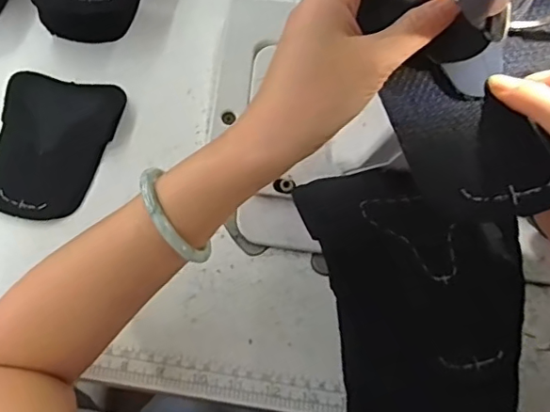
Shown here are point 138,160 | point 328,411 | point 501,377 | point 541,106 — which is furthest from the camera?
point 138,160

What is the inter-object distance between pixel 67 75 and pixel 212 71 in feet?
0.434

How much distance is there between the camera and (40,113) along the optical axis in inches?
17.64

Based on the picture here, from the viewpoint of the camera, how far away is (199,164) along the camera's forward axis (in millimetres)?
289

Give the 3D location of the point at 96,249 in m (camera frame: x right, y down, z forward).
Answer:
(-0.103, 0.026, 0.309)

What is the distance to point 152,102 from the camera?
1.559ft

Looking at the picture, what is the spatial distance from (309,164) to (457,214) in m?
0.173

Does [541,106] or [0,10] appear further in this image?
[0,10]

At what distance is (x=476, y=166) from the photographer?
29.2 cm

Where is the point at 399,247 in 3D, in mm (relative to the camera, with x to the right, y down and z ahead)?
(76, 25, 370)

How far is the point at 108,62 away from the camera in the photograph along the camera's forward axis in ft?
1.581

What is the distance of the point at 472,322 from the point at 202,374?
7.10 inches

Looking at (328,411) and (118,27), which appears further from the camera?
(118,27)

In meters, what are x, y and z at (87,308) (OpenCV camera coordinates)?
(-0.111, 0.060, 0.317)

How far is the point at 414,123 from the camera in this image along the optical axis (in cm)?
29.7

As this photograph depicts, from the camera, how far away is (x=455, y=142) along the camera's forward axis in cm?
29.4

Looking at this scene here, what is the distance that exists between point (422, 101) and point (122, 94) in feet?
0.903

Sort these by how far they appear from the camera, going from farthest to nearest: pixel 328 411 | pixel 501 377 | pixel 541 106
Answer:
pixel 328 411
pixel 501 377
pixel 541 106

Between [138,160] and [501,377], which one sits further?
[138,160]

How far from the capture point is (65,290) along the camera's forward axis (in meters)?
0.310

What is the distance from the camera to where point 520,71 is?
0.979 ft

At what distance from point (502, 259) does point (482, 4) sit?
0.177 m

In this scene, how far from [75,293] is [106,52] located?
264 mm
